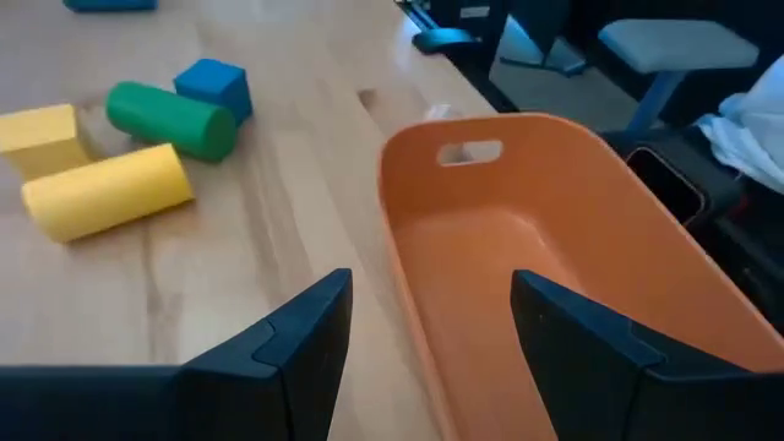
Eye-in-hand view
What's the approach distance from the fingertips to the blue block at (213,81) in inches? Approximately 5.5 inches
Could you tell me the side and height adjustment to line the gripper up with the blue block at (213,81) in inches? 4.5 inches to the left; 2.2 inches up
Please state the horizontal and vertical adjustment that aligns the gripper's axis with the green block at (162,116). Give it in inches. 5.2 inches to the left; 1.5 inches up
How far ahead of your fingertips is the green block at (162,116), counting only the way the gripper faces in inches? Approximately 4.6 inches
